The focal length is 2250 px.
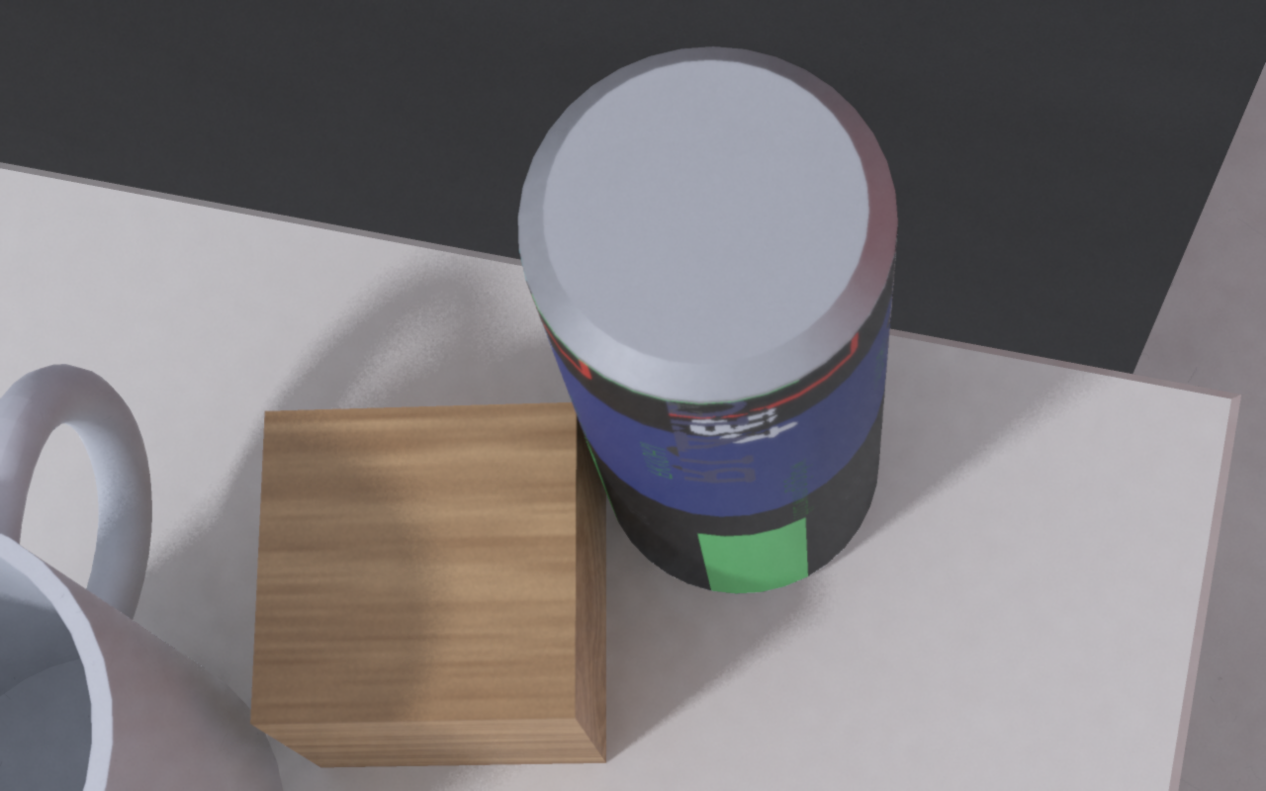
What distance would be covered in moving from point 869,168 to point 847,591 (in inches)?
5.38

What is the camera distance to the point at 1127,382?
436 millimetres

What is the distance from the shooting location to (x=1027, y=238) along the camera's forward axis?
0.766 metres

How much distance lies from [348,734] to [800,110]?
142 mm

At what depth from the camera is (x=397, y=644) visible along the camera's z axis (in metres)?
0.377

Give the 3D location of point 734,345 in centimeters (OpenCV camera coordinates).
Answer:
(1.4, -0.7, 30.3)

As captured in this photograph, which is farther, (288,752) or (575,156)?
(288,752)

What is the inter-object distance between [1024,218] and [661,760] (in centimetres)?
37.3

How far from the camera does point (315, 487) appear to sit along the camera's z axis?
386mm

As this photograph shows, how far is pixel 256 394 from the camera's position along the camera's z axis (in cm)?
45.0

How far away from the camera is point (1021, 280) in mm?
804

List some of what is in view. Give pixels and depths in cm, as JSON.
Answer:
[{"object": "cube", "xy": [431, 586], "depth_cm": 37.9}]

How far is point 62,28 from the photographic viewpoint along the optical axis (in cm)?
78.1

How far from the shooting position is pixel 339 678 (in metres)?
0.376

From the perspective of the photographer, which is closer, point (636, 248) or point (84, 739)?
point (636, 248)

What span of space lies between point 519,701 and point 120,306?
0.140 meters

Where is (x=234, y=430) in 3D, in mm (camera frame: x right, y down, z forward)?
(-79, 7, 448)

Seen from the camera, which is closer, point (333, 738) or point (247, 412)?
point (333, 738)
